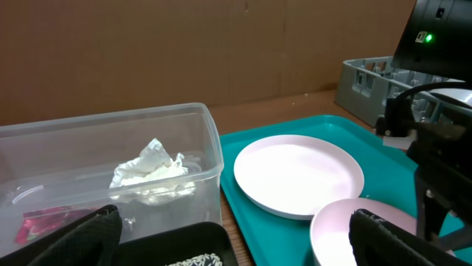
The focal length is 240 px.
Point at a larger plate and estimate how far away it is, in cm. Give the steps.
Position in the image: (297, 174)
Edges: (235, 177), (363, 177)
Apparent size = 363 − 235 = 128 px
Physical size ≈ 18.0 cm
Distance = focal length × physical size ÷ apparent size = 240 × 18.0 ÷ 128 = 33.8 cm
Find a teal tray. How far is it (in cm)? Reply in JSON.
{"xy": [276, 235], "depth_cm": 28.0}
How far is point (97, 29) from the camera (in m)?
0.473
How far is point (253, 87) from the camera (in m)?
0.628
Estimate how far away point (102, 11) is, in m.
0.461
